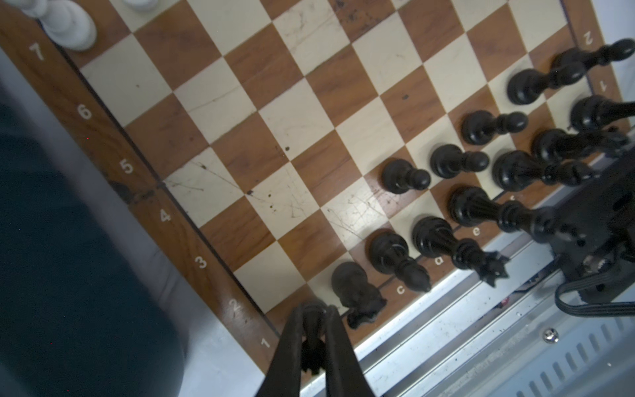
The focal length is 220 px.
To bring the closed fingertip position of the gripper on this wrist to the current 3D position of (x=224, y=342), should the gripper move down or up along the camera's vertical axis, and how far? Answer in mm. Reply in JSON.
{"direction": "down", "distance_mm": 29}

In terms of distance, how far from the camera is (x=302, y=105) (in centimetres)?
10.2

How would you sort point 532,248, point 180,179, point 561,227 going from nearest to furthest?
1. point 561,227
2. point 180,179
3. point 532,248

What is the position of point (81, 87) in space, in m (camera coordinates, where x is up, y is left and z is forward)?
(0.040, 0.095, 0.091)

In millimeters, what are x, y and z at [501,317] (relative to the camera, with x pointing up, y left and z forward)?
(-80, -128, 151)

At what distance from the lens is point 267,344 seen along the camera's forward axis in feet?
0.371

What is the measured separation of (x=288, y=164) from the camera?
104mm

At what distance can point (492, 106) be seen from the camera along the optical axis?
11.3cm

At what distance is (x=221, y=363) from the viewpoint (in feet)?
0.420

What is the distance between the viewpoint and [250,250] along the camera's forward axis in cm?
10.6

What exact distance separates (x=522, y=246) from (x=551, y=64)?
4.02 inches

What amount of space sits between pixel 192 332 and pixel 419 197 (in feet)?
0.462

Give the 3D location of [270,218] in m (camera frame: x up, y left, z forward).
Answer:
(-0.011, 0.021, 0.106)

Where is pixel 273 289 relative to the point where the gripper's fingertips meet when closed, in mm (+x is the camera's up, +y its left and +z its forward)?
(6, 19, 16)

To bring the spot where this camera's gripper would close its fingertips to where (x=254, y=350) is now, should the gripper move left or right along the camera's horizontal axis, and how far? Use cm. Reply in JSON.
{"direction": "left", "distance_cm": 2.9}

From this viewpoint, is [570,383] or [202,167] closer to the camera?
[202,167]

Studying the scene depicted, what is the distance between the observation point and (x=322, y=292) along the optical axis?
11.3 centimetres

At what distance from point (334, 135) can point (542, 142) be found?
0.354 feet

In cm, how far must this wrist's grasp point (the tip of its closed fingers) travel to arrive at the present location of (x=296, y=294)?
2.0

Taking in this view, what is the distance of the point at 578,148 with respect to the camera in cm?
10.2

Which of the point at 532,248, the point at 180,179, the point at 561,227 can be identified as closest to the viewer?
the point at 561,227

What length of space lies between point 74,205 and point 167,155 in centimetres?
4.4

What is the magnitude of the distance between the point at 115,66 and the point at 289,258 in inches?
4.19

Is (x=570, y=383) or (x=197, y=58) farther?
(x=570, y=383)

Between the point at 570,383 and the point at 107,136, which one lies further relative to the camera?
the point at 570,383

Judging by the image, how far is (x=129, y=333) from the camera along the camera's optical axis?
8.8 centimetres

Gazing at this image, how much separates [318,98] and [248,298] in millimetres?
95
